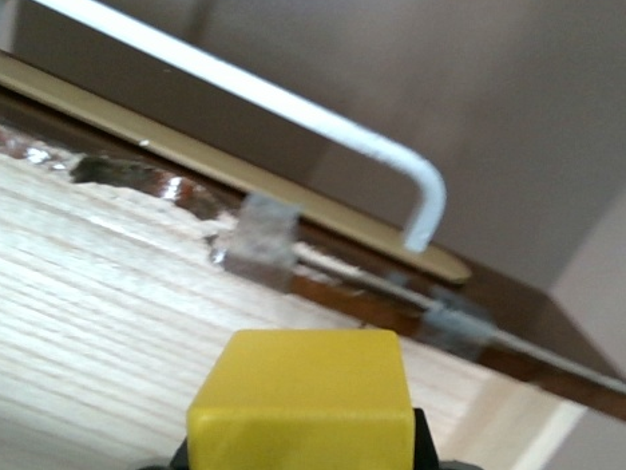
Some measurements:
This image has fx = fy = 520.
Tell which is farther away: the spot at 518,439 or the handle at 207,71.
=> The spot at 518,439.
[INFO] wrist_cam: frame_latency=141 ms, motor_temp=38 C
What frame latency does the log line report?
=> The log line reports a frame latency of 141 ms.
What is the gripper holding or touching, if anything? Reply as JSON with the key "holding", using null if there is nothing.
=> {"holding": "yellow block"}
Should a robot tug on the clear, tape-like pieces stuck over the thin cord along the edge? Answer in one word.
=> No
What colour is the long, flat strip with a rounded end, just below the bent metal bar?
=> Tan or yellowish brown
